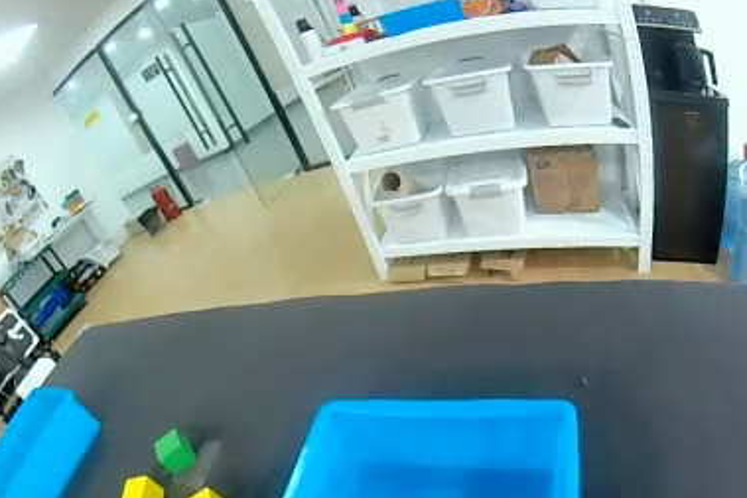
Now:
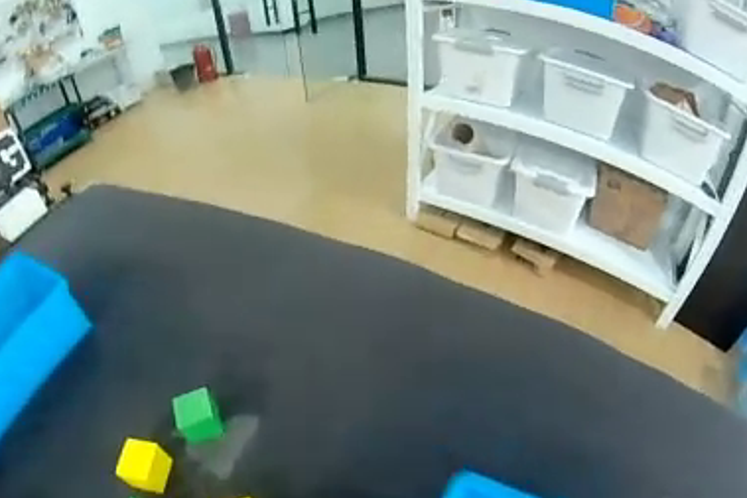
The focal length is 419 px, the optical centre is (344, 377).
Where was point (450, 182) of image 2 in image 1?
[402, 230]
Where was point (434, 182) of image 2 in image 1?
[391, 237]
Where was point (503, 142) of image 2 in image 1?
[434, 174]
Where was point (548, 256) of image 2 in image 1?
[516, 258]
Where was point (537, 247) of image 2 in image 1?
[502, 254]
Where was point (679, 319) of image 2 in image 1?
[658, 257]
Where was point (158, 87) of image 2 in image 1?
[132, 237]
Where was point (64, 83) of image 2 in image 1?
[45, 255]
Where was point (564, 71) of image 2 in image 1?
[448, 85]
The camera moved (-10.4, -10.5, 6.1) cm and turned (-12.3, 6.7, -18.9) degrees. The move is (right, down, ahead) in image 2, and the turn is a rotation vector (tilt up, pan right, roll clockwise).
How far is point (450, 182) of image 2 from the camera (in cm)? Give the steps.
Same point in image 1: (402, 230)
Lens distortion: too large to triangulate
Estimated depth ≈ 137.1 cm
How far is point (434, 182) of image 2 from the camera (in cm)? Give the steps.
Same point in image 1: (391, 237)
Lens distortion: too large to triangulate
Estimated depth ≈ 142.2 cm
